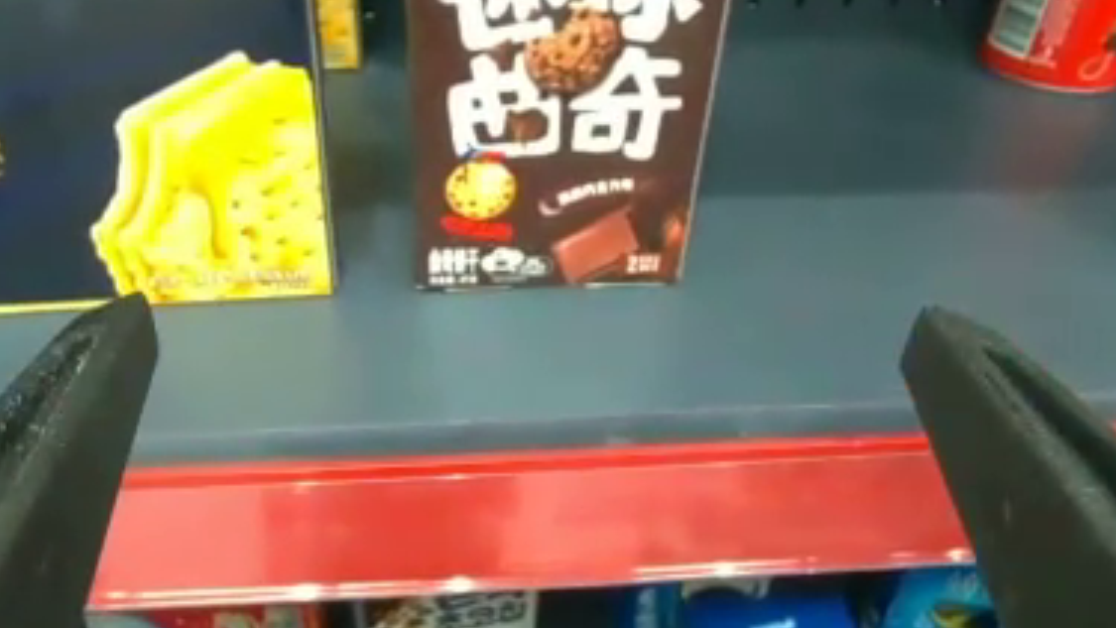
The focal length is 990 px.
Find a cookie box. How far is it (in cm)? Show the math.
Location: (578, 63)
Endpoints: (412, 65), (715, 65)
Apparent size = 715 - 412 = 303 px
Physical size ~ 8.8 cm
Depth = focal length * physical size / apparent size = 990 * 8.8 / 303 = 28.8 cm
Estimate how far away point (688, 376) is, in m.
0.296
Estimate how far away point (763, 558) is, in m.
0.286
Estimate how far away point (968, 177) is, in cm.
39.3
